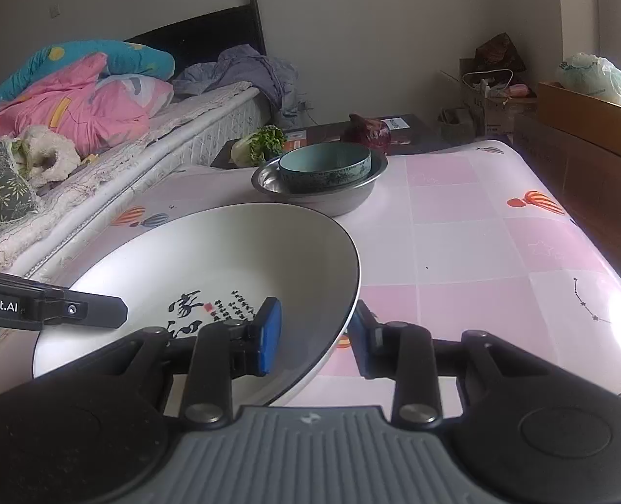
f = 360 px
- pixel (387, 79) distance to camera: 175.2 cm
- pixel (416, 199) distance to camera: 43.5 cm
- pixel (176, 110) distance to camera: 113.4 cm
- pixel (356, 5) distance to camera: 155.0 cm
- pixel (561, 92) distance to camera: 74.2 cm
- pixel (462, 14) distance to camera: 147.5 cm
